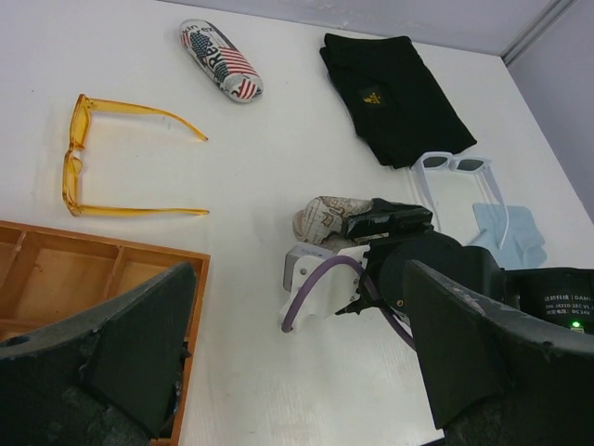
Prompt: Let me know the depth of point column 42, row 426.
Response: 2.5 in

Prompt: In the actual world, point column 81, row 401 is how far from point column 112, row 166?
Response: 16.8 in

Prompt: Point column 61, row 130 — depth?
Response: 17.2 in

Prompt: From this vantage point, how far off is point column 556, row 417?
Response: 2.5 in

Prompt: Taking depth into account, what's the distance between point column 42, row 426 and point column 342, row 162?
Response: 20.6 in

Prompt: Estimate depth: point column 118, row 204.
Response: 16.6 in

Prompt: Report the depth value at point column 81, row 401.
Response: 2.8 in

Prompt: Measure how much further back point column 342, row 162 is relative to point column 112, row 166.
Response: 4.7 in

